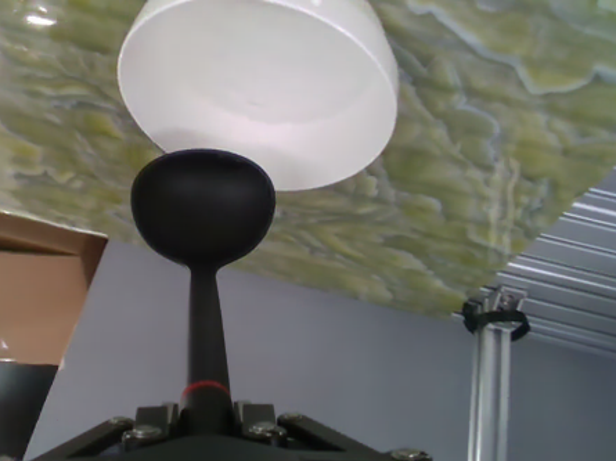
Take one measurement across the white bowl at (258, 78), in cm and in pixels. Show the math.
Actual size: about 18.1 cm
Opposite edges: (122, 95), (396, 95)
Size in pixels = 396 - 122 = 274 px
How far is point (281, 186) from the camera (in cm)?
48.0
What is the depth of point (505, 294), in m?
0.695
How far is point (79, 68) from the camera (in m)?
0.545
